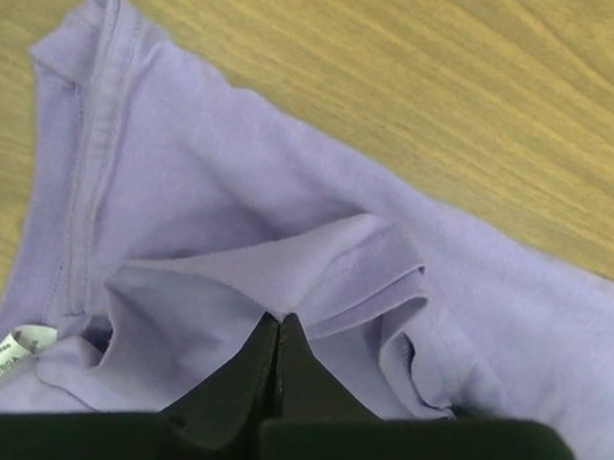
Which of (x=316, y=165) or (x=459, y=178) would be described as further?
(x=459, y=178)

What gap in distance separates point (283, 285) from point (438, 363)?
7.6 cm

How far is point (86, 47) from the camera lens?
16.9 centimetres

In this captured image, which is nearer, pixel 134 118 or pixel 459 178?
pixel 134 118

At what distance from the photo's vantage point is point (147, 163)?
181 millimetres

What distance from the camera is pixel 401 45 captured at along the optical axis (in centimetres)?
20.2

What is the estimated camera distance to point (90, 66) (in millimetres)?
170

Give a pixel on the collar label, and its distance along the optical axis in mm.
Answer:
(7,361), 178 mm

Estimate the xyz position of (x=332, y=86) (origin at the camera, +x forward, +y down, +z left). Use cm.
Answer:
(19.9, -5.4, -0.9)

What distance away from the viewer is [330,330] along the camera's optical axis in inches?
7.55

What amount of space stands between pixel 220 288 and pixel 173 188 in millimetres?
39

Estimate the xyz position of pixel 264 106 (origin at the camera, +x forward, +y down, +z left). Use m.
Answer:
(0.188, -0.044, 0.015)

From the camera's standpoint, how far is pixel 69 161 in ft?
0.591

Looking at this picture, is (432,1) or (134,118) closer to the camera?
(134,118)

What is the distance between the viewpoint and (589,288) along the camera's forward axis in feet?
0.750

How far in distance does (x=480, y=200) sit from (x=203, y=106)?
0.392 feet

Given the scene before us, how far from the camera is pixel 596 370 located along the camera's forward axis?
0.244 m

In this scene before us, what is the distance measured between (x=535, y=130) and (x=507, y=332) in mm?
87
